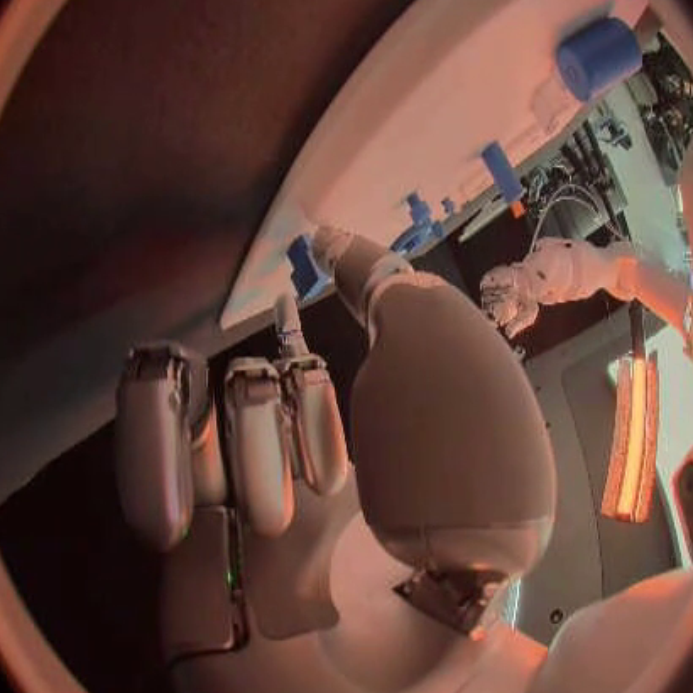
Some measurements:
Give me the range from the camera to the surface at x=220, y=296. 0.134 metres
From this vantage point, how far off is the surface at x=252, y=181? 0.075 metres
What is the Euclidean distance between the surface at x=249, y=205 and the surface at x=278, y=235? 0.024 metres
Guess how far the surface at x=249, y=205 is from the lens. 0.085 metres
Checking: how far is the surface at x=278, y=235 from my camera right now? 0.108 metres
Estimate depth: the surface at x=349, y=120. 0.061 metres
